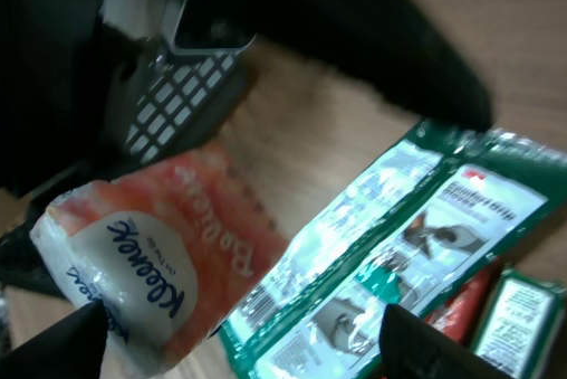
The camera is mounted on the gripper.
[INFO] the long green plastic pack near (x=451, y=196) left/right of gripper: Right
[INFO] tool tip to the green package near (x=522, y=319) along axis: 8.7 cm
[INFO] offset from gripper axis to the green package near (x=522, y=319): Right by 16.2 cm and down by 8.4 cm
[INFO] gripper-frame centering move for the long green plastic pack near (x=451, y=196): Right by 16.2 cm and down by 5.1 cm
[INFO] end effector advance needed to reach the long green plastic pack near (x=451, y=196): 18.3 cm
